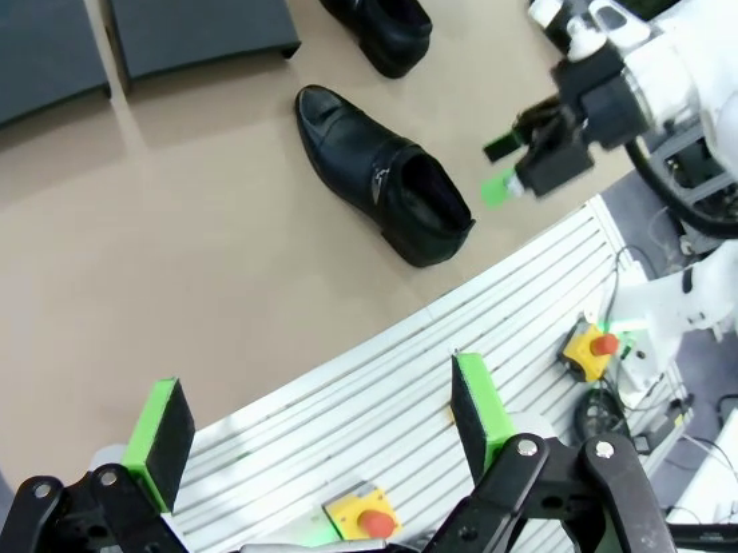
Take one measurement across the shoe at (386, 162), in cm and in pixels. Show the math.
Real size ~ 10.0 cm
Opposite edges: (349, 202), (407, 140)
Size in the image = sqrt((407 - 349)**2 + (202 - 140)**2) = 85 px
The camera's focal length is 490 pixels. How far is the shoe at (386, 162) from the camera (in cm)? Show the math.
Distance = focal length * real size / size in the image = 490 * 10.0 / 85 = 57.6 cm
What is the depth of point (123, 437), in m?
0.44
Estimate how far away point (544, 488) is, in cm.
9.7
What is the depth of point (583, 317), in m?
0.82
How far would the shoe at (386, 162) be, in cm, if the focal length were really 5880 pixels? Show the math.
Distance = focal length * real size / size in the image = 5880 * 10.0 / 85 = 691.8 cm
